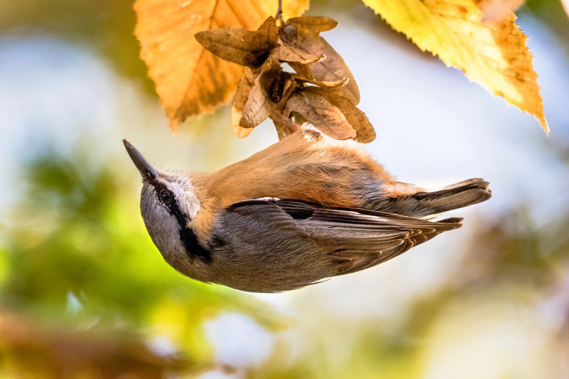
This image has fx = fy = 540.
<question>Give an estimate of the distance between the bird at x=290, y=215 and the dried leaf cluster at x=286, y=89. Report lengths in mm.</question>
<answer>46 millimeters</answer>
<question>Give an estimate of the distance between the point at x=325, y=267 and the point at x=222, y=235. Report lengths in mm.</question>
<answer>40 millimeters</answer>
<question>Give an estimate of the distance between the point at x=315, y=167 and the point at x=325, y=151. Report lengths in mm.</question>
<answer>9 millimeters</answer>
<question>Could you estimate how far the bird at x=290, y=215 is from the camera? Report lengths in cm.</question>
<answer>19.6 centimeters</answer>
